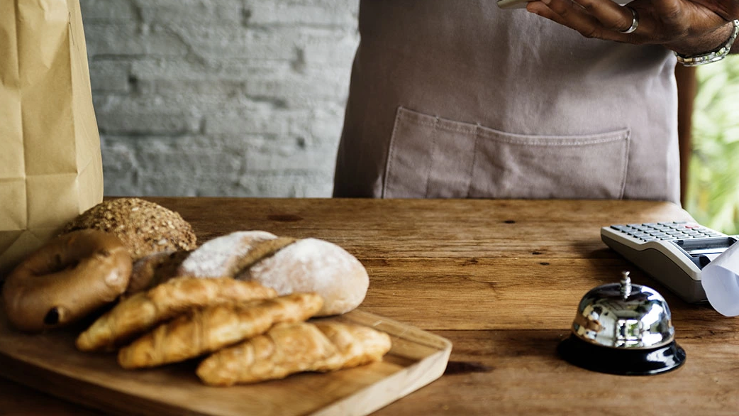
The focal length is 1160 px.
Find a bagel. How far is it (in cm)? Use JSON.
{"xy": [65, 280], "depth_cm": 75.1}
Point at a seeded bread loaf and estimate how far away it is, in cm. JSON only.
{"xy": [137, 226], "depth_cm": 85.8}
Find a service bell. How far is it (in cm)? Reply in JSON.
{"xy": [623, 331], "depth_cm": 76.5}
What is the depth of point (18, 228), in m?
0.887
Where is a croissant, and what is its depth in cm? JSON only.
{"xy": [214, 330], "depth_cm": 69.6}
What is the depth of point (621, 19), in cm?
107.7
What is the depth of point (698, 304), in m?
0.895
